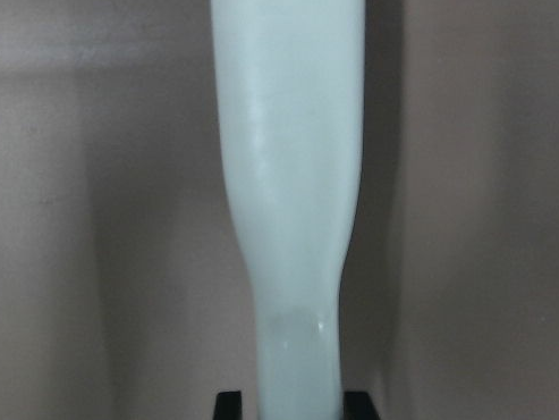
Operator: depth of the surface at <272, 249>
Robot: Looks like 5.6 inches.
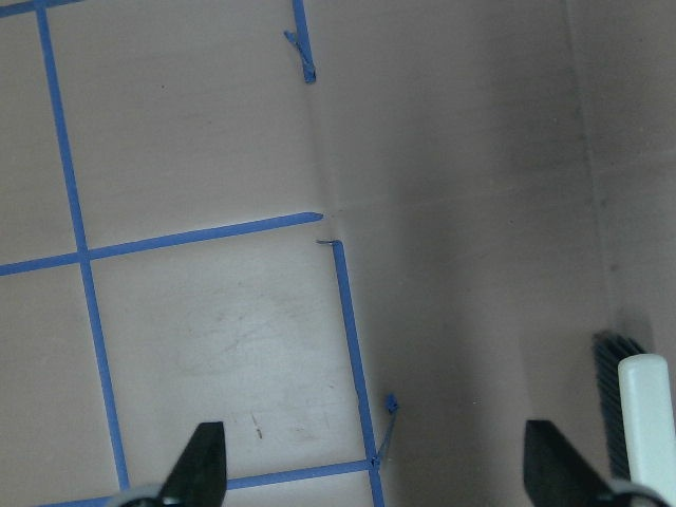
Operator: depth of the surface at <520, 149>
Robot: Looks like 17.5 inches.
